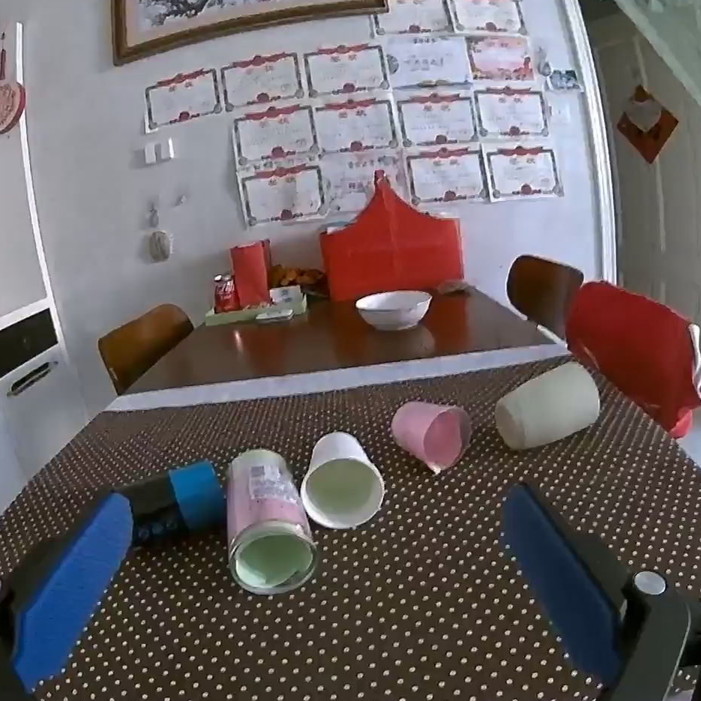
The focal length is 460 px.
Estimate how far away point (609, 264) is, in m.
1.468
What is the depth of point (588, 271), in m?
1.484
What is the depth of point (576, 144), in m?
1.341
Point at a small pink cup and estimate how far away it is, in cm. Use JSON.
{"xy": [427, 430], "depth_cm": 45.9}
